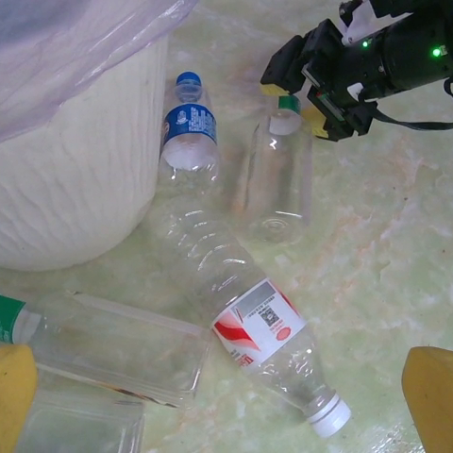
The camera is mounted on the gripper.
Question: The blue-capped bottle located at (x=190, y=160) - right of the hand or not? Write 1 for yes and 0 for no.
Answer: 0

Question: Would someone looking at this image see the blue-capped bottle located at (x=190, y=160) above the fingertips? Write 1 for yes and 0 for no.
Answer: 1.

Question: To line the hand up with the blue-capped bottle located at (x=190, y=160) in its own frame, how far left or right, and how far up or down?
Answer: Left 3.2 centimetres, down 5.5 centimetres.

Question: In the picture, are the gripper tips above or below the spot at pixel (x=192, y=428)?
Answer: Above.

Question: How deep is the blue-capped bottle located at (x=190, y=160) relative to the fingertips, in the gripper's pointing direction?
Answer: About 29.5 centimetres.

